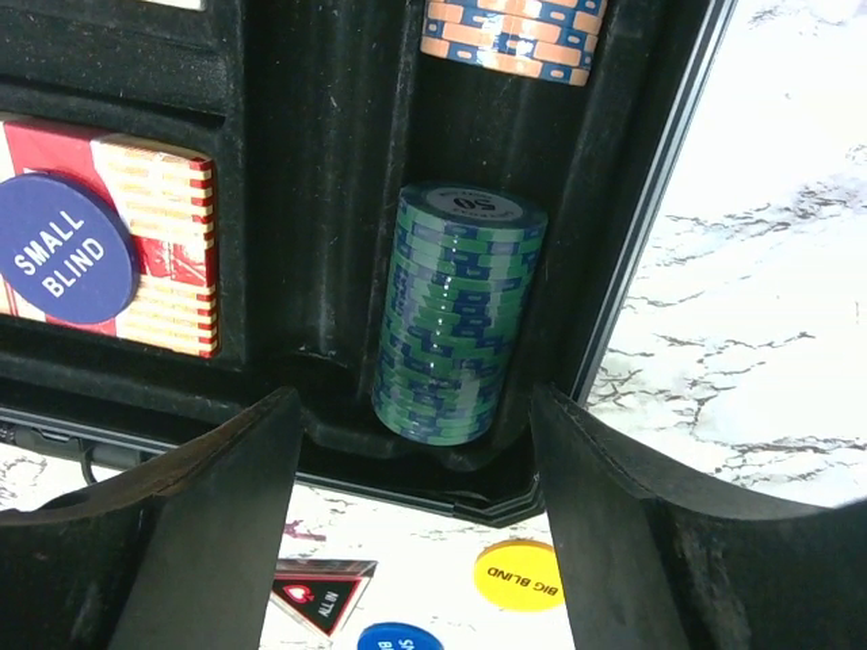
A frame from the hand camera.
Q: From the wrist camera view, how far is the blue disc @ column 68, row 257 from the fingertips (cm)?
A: The gap between the jaw tips and the blue disc @ column 68, row 257 is about 11.5 centimetres.
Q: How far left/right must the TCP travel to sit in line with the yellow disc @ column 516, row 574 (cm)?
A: Measured left/right from the fingertips, the yellow disc @ column 516, row 574 sits 4.3 centimetres right.
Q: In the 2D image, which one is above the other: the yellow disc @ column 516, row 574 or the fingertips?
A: In the 2D image, the fingertips are above the yellow disc @ column 516, row 574.
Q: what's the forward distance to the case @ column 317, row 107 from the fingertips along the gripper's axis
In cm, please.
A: The remaining forward travel before the fingers are even with the case @ column 317, row 107 is 6.7 centimetres.
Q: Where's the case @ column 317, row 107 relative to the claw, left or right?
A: The case @ column 317, row 107 lies to the gripper's left.
